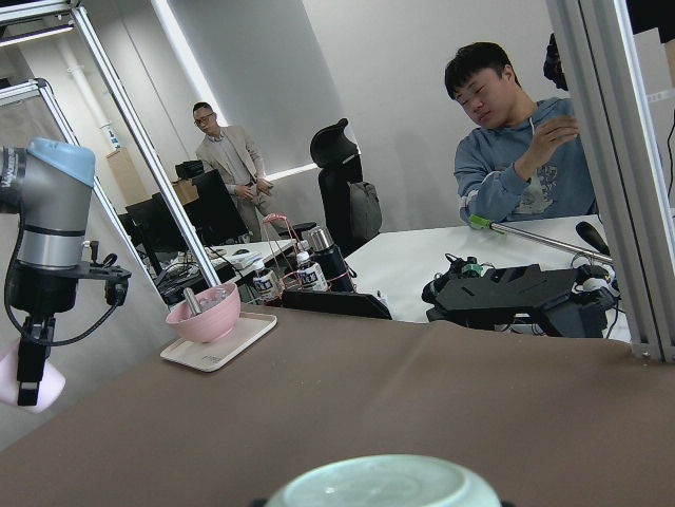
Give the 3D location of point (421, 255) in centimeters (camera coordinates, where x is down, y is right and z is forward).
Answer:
(1.0, 25.8, 152.4)

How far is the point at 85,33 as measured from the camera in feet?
4.112

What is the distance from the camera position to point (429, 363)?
2.577ft

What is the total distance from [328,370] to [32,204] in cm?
54.0

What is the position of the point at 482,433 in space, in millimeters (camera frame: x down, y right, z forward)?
(225, 178, 604)

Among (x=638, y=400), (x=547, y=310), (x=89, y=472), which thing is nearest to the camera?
(x=638, y=400)

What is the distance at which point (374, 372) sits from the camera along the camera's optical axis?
32.57 inches

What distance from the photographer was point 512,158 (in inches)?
60.80

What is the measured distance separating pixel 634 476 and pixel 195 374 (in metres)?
0.894

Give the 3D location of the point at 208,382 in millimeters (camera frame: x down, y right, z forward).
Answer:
(281, -280, 1048)

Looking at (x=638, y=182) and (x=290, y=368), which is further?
(x=290, y=368)

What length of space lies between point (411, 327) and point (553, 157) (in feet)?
2.779

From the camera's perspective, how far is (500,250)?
1.290 meters

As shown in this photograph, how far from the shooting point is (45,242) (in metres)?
0.662

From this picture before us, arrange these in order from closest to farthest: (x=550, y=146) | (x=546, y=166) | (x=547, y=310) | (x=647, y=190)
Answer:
(x=647, y=190) → (x=547, y=310) → (x=550, y=146) → (x=546, y=166)

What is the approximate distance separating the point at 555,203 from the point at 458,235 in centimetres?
30.1

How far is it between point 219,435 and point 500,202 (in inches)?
37.71

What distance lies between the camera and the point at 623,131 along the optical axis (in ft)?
1.646

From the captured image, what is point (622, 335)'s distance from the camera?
0.804 m

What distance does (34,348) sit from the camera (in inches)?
26.87

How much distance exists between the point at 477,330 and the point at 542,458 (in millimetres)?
304
